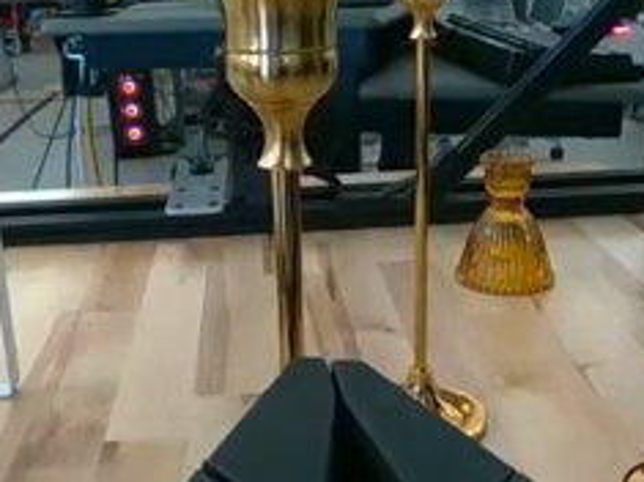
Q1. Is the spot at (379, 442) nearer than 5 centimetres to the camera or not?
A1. Nope

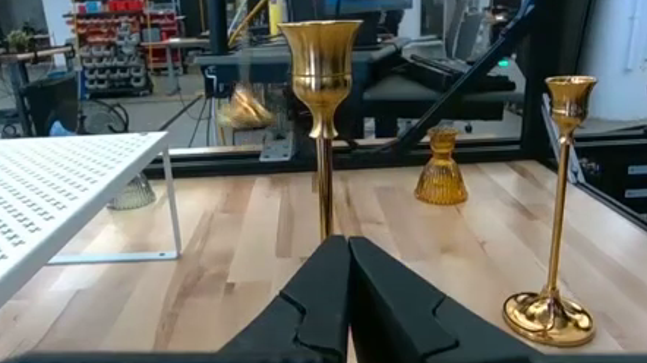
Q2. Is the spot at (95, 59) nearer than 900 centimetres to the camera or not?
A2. Yep

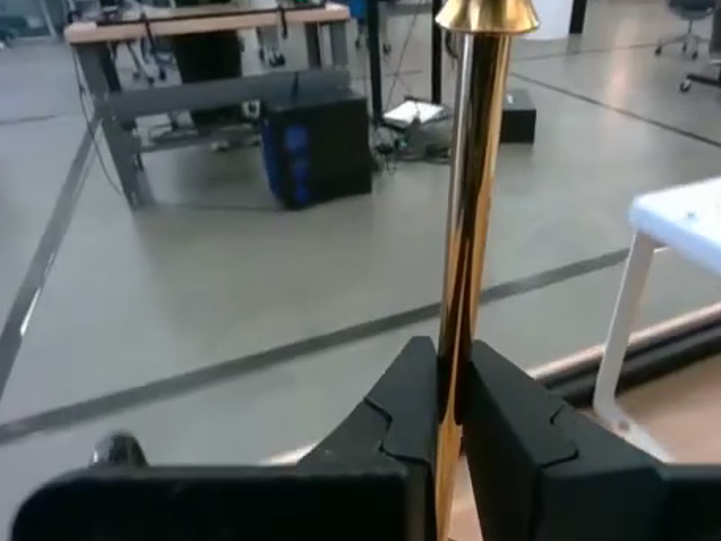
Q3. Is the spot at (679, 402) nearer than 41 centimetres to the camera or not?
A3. Yep

